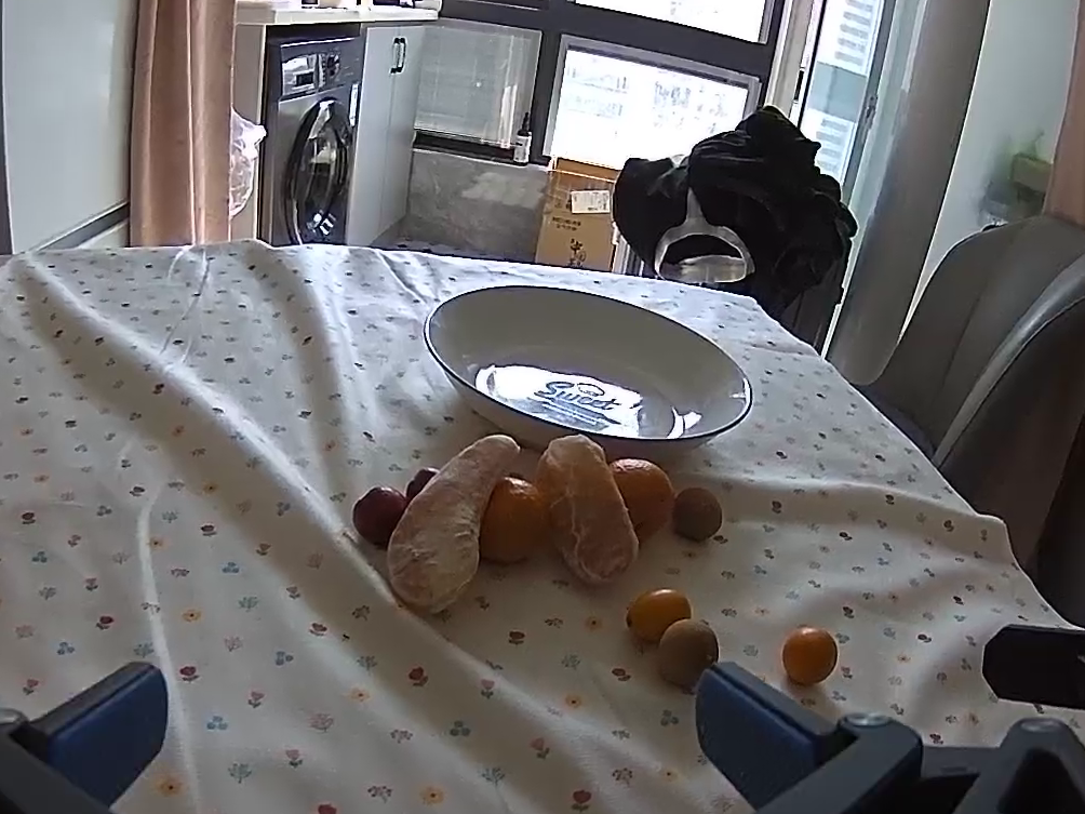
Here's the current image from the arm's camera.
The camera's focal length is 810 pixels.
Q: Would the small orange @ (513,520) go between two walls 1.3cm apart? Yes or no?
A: no
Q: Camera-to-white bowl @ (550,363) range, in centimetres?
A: about 53.2cm
